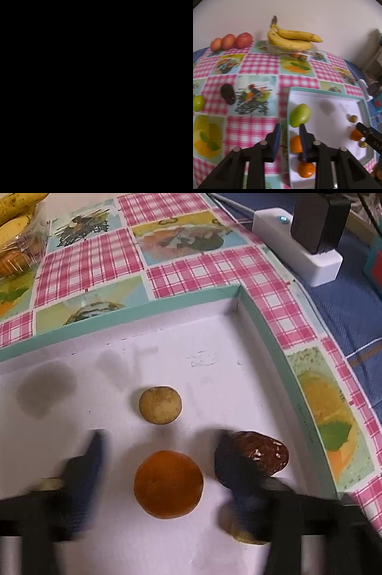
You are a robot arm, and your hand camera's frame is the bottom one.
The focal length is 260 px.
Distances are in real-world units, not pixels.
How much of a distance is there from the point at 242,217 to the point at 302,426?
28.5 centimetres

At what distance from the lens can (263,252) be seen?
0.235 metres

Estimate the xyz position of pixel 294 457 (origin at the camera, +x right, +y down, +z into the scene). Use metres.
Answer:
(0.069, 0.049, 0.156)

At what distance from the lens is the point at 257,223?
0.826 feet

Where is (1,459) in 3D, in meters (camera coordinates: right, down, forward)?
(-0.148, 0.064, 0.156)

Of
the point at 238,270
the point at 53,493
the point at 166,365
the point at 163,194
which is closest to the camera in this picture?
the point at 53,493

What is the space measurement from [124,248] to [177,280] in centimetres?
9.2

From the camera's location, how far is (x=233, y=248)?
0.238 meters

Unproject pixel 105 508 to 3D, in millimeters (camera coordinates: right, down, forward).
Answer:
(-53, 81, 145)

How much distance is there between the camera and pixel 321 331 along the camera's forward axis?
20.2cm

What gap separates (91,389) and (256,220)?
261 millimetres

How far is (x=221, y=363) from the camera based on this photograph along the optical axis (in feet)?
0.616

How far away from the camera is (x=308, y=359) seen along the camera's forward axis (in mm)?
190

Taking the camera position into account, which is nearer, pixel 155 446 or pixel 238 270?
pixel 155 446

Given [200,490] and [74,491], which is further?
[200,490]

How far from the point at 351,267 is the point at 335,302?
0.083 meters

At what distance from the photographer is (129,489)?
15.1 cm

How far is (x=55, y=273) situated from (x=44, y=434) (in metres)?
0.187

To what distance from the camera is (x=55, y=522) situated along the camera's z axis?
0.066m

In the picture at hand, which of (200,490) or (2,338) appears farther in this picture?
(2,338)

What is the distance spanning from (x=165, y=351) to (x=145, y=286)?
0.240 ft

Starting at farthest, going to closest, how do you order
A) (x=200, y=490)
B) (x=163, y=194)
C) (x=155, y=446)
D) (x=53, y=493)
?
(x=163, y=194), (x=155, y=446), (x=200, y=490), (x=53, y=493)

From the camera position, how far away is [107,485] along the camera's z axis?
0.152 m
